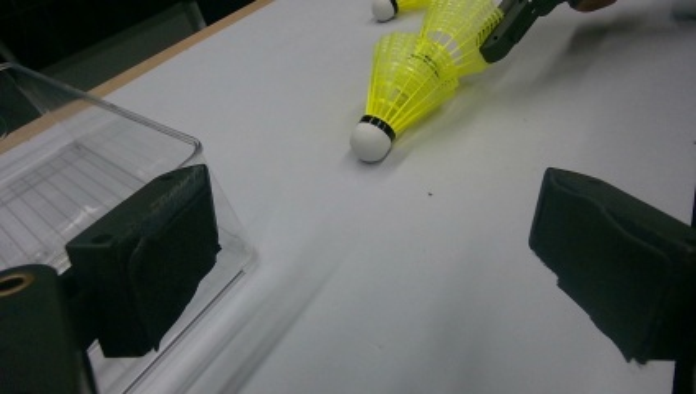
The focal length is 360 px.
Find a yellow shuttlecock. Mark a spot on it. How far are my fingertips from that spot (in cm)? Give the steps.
Where the fingertips would meet: at (379, 203), depth ≈ 11.2 cm
Yellow shuttlecock: at (460, 20), depth ≈ 24.9 cm
Forward = object depth − fingertip depth = 24.9 − 11.2 = 13.7 cm
Right of the fingertips ≈ 6.9 cm
Down from the fingertips ≈ -12.6 cm
Straight-line distance = √(forward² + right² + down²) = √(13.7² + 6.9² + (-12.6)²) = 19.9 cm
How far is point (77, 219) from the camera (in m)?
0.248
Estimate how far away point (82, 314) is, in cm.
6.3
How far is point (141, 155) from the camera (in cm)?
21.3
